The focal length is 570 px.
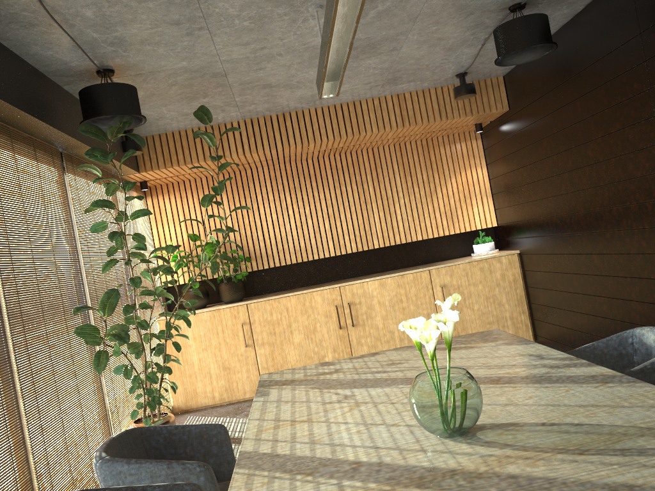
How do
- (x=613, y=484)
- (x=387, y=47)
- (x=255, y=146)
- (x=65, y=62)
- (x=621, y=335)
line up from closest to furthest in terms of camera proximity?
(x=613, y=484), (x=621, y=335), (x=65, y=62), (x=387, y=47), (x=255, y=146)

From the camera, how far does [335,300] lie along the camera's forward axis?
7481mm

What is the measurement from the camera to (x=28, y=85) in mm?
4084

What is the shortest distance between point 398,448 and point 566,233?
15.5ft

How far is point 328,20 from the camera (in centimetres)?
299

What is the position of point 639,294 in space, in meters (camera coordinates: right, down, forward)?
(2.81, 0.44, 5.09)

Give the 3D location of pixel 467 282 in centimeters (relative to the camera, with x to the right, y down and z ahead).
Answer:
(187, 50, 759)

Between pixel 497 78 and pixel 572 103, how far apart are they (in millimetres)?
1679

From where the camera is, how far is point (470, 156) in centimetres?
824

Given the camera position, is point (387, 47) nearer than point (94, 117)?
No

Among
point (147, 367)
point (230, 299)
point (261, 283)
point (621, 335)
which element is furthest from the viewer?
point (261, 283)

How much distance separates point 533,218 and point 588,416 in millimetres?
5125

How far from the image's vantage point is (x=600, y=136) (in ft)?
17.3

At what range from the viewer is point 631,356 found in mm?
3520

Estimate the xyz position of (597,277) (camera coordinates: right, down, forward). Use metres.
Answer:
(2.74, 0.32, 5.76)

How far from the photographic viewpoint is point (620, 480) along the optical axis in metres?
1.67

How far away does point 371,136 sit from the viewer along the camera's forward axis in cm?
721

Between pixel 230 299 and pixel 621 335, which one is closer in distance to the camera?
pixel 621 335

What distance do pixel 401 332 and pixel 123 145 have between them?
163 inches

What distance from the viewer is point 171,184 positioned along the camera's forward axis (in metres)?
7.98

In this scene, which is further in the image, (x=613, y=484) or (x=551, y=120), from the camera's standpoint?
(x=551, y=120)

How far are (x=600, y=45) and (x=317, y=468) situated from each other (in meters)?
4.56

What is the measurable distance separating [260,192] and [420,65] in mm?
3031
